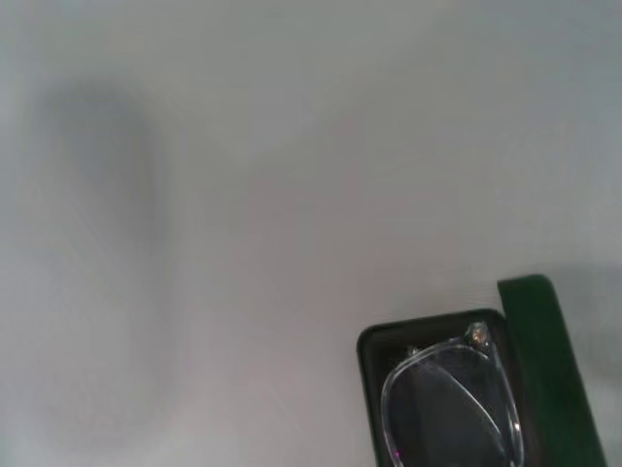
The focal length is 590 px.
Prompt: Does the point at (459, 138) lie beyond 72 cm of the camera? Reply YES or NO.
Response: NO.

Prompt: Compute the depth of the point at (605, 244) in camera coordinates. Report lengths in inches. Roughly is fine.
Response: 11 in.

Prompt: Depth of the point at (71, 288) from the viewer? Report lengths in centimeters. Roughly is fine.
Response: The depth is 28 cm.

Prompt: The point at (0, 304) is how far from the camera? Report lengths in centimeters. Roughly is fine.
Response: Roughly 28 cm from the viewpoint.

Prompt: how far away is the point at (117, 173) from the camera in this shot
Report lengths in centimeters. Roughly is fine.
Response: Approximately 30 cm.

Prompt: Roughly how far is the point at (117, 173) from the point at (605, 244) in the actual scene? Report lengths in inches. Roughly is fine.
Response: It comes to 9 in.

